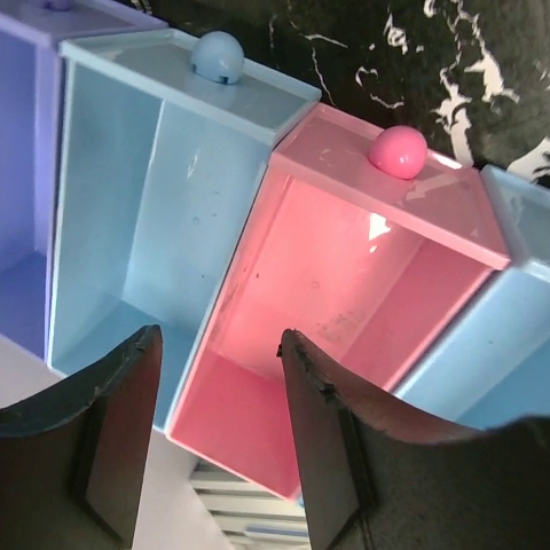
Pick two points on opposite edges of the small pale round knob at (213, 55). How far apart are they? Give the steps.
Physical size ≈ 1.8 cm
Opposite edges: (193, 52), (243, 61)
Apparent size = √((243 − 193)² + (61 − 52)²) = 51 px
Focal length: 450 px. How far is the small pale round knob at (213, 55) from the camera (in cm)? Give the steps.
Distance from the camera = focal length × physical size ÷ apparent size = 450 × 1.8 ÷ 51 = 15.9 cm
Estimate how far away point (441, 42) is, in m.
0.166
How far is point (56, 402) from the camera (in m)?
0.082
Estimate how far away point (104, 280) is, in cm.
25.2
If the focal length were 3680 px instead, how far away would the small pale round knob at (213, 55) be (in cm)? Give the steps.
Distance from the camera = focal length × physical size ÷ apparent size = 3680 × 1.8 ÷ 51 = 129.9 cm
